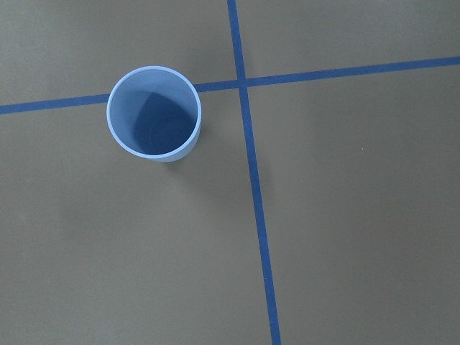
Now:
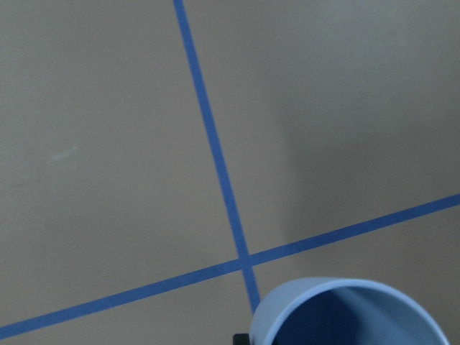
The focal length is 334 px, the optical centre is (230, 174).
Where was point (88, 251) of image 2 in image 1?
[123, 56]
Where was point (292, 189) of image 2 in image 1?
[288, 34]
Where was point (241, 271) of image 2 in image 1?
[237, 89]
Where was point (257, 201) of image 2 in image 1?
[259, 39]
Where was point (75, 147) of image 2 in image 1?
out of view
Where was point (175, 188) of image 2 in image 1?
[195, 19]
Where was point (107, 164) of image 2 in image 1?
out of view
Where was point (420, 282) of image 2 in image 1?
[373, 119]
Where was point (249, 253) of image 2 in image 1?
[246, 77]
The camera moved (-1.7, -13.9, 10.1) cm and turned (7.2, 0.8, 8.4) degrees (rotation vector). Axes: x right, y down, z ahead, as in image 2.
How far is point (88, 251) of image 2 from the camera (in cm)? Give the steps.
Same point in image 1: (123, 56)
Lens distortion: small
With the camera's turn undone = (123, 56) rotated by (-7.2, -0.8, -8.4) degrees = (109, 117)
Parallax in y = 117 - 251 = -134 px
Pixels from centre = 117 - 174 = -57 px
Depth = (focal length × move down - pixels from centre × move ahead) / parallax = (334 × (-13.9) - (-57) × 10.1) / (-134) = (-4642.6 - (-575.7)) / (-134) = -4066.9 / (-134) = 30.4 cm
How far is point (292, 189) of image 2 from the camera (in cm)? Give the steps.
Same point in image 1: (288, 34)
Lens distortion: small
With the camera's turn undone = (288, 34) rotated by (-7.2, -0.8, -8.4) degrees = (264, 75)
Parallax in y = 75 - 189 = -114 px
Pixels from centre = 75 - 174 = -99 px
Depth = (focal length × move down - pixels from centre × move ahead) / parallax = (334 × (-13.9) - (-99) × 10.1) / (-114) = (-4642.6 - (-999.9)) / (-114) = -3642.7 / (-114) = 32.0 cm
